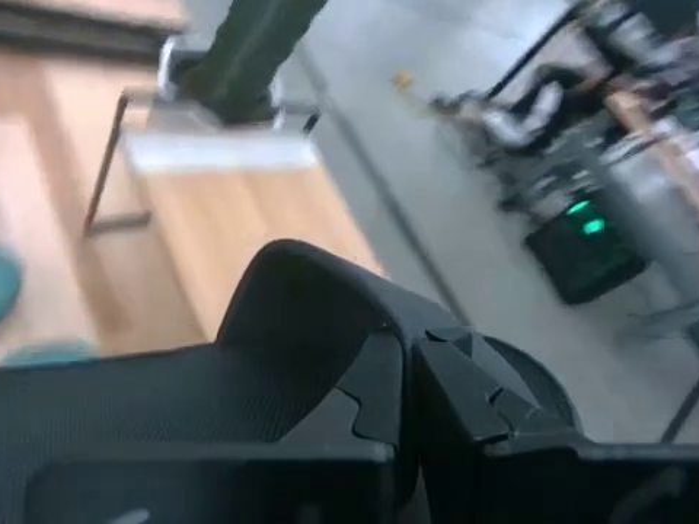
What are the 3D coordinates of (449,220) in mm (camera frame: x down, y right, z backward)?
(-218, 524, -2484)

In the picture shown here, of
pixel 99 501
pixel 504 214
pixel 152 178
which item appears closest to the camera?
pixel 99 501

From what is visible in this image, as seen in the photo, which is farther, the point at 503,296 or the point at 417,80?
the point at 417,80

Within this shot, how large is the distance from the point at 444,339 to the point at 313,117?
45.6cm

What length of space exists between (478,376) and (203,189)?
36.8 centimetres

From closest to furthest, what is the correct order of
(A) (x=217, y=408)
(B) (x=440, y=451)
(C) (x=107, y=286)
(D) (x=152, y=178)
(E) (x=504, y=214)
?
(B) (x=440, y=451)
(A) (x=217, y=408)
(D) (x=152, y=178)
(C) (x=107, y=286)
(E) (x=504, y=214)

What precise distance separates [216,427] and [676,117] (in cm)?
307.3

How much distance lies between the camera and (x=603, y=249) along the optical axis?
249.7cm

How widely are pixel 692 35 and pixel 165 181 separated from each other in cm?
330.0

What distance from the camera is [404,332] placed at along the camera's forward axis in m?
0.099

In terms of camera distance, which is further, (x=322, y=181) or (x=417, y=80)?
(x=417, y=80)

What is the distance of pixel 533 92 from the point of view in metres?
3.235

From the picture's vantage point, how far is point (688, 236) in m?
2.872

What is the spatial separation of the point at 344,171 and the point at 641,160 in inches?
77.71

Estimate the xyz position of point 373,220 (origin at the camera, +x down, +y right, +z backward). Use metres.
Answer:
(-0.187, 0.109, -2.144)

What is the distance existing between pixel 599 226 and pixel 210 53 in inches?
99.04

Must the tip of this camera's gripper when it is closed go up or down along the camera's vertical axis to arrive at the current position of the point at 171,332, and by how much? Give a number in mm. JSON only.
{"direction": "down", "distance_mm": 52}

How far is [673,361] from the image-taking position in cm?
299.0

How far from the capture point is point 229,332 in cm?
17.8

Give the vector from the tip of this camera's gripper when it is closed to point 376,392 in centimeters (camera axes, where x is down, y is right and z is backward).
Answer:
(0.1, -0.9, 3.6)

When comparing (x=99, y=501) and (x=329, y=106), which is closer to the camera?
(x=99, y=501)

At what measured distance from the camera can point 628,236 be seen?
2420 millimetres

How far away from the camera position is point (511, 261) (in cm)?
259.5

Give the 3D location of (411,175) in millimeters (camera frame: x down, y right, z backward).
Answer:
(-463, 332, -2533)

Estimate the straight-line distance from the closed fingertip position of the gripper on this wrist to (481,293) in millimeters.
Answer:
2266

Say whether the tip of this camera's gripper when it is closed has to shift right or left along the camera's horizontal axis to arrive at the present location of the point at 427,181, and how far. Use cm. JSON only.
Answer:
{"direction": "right", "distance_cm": 41.2}

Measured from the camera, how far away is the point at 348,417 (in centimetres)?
6.5
